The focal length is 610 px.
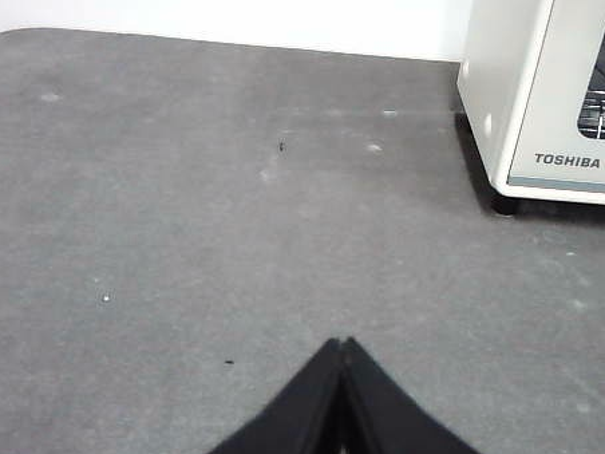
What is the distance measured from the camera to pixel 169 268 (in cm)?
34.4

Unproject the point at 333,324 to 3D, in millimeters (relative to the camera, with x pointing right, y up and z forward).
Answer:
(16, -50, 310)

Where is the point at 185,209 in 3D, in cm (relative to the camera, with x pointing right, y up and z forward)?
(-7.5, 1.1, 39.7)

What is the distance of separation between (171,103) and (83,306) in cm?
27.2

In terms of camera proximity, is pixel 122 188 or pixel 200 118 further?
pixel 200 118

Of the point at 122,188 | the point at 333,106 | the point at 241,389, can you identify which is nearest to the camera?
the point at 241,389

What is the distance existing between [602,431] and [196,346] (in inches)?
7.41

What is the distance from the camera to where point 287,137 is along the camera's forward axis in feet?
1.64

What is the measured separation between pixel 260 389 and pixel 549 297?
0.17 m

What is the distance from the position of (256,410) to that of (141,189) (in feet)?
0.67

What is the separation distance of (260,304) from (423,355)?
89 millimetres

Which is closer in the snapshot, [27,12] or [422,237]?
[422,237]

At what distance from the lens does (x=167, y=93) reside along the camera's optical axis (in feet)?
1.85

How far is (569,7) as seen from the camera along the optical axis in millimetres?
318

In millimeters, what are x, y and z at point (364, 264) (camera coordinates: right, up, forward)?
(37, -22, 356)

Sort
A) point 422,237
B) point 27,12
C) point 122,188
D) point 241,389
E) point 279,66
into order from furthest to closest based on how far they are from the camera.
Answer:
point 27,12
point 279,66
point 122,188
point 422,237
point 241,389

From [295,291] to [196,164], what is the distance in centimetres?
16.1

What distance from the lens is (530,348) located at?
300mm

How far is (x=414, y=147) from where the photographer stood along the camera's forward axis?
494mm

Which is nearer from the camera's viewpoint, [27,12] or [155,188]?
[155,188]

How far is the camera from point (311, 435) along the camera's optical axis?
88mm

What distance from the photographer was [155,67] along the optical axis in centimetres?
61.8

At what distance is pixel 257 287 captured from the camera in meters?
0.33
